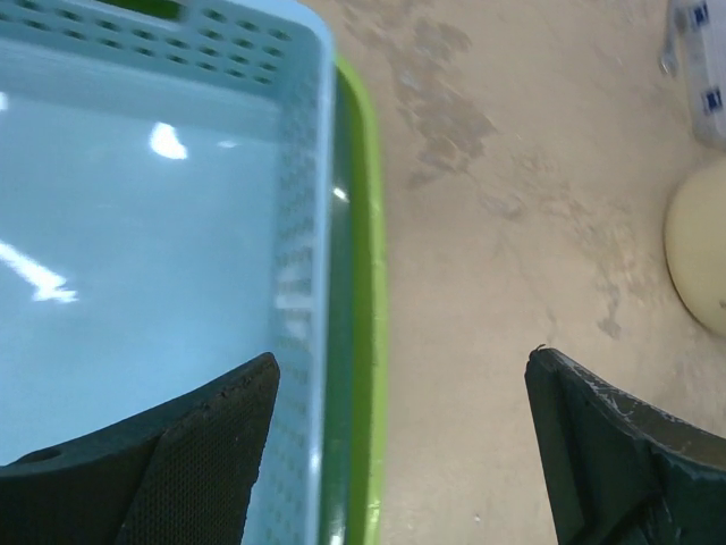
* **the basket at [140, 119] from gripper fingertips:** 23 cm
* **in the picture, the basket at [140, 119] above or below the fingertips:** above
